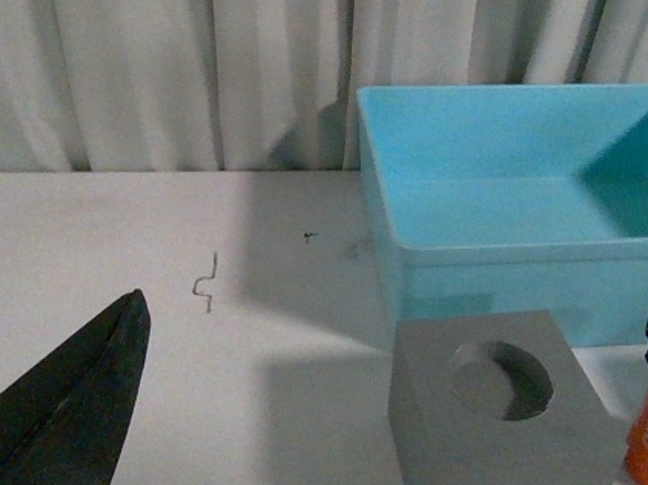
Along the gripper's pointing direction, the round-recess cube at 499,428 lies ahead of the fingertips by 4.3 inches.
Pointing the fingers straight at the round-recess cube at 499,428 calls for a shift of 2.8 inches right and 7.0 inches down.
